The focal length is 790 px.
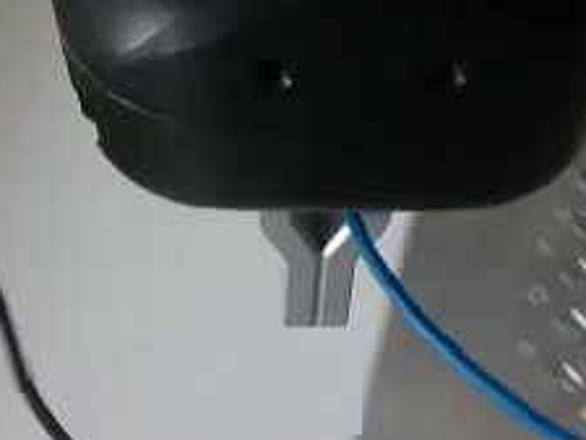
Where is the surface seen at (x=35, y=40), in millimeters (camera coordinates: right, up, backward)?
(-157, 109, -483)

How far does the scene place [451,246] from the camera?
296mm

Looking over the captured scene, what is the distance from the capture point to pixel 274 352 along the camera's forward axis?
0.969ft

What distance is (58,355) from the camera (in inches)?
13.13

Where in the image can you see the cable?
[477,376]

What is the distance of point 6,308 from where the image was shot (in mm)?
359

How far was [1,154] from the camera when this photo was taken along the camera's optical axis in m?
0.430

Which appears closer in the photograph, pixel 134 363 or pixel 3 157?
pixel 134 363

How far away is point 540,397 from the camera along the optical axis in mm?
254

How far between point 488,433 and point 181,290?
140 millimetres

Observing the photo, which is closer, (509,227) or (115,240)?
(509,227)

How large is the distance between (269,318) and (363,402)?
54 mm

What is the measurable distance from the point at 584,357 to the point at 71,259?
227 millimetres

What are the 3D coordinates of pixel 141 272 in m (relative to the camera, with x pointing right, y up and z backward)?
(-0.067, -0.023, -0.345)

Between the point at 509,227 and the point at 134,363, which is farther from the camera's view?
the point at 134,363

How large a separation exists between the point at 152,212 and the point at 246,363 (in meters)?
0.102

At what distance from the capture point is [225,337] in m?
0.308

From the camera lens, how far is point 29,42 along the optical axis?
0.483m

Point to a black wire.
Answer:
(1, 313)
